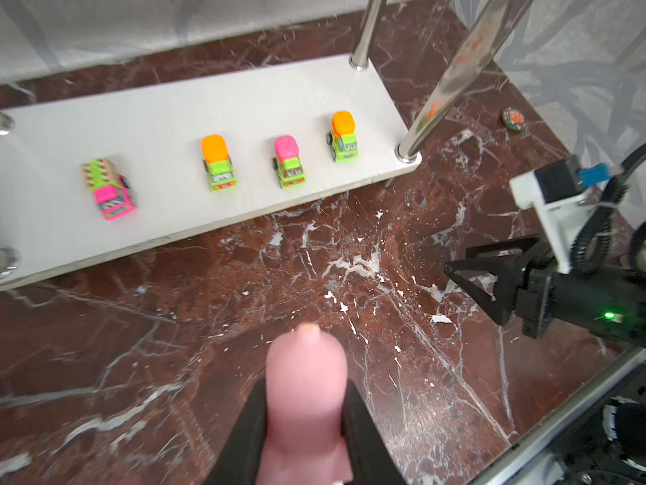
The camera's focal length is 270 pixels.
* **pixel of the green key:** Not in view
* **the point at [235, 411] camera distance:** 30cm
* **pixel of the marble floor:** [218, 314]
* **the point at [164, 307] distance to camera:** 32cm
